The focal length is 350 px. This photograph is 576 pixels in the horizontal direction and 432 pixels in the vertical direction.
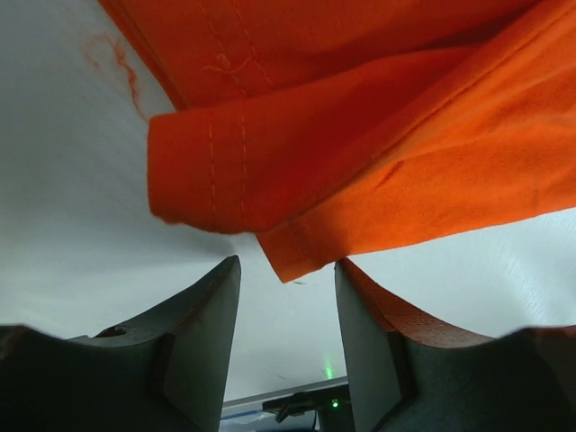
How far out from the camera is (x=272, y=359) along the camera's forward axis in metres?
0.308

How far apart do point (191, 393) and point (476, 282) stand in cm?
20.0

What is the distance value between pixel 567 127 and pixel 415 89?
53mm

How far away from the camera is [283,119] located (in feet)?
0.250

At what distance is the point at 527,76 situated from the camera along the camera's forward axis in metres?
0.080

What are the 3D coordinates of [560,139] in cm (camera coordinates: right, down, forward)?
(8.3, -2.6, 10.5)

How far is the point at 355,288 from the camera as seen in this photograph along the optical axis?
105mm

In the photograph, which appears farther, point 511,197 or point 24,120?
point 511,197

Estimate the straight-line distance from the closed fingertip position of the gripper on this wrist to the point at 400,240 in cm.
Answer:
4.9

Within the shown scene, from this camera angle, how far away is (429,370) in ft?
0.158

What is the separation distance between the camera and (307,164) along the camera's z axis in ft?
0.252

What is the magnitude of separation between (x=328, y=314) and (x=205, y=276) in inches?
5.30

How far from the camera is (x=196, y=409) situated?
0.274ft

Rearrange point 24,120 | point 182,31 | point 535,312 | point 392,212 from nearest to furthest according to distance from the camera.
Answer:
point 182,31
point 24,120
point 392,212
point 535,312

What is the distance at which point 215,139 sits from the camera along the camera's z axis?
76mm

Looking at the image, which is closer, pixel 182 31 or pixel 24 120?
pixel 182 31

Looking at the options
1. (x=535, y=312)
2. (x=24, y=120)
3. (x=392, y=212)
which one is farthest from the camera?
(x=535, y=312)

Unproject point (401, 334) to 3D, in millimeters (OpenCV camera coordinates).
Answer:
(23, 21, 69)

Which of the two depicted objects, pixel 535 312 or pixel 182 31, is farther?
pixel 535 312

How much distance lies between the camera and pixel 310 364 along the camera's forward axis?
340 mm

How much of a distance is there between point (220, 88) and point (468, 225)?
3.93 inches

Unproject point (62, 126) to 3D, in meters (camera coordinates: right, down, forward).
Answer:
(-0.058, -0.026, 0.092)

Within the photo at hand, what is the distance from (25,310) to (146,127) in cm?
13.6

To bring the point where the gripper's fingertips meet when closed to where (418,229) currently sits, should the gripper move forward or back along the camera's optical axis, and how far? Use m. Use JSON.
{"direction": "back", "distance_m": 0.022}

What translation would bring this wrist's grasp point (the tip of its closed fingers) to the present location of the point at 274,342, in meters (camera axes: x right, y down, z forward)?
(-0.007, 0.070, 0.117)

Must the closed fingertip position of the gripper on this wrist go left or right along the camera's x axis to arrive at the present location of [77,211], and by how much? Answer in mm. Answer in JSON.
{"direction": "left", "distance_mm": 69}
